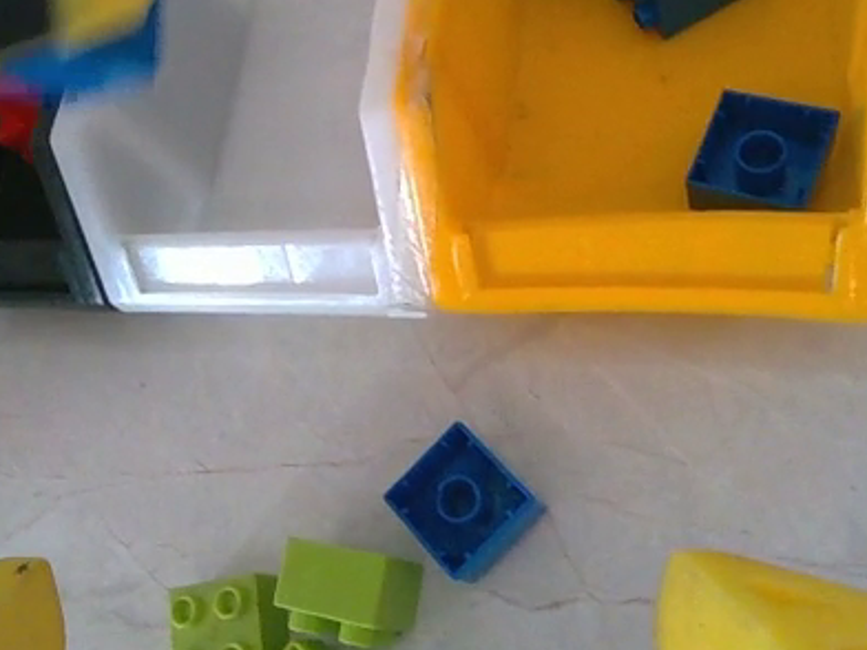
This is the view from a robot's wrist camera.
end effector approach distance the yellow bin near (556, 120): 8.7in.
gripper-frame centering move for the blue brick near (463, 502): Right 1.3in, down 3.8in.
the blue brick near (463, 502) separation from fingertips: 6.4in.
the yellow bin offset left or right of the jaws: Right 2.8in.
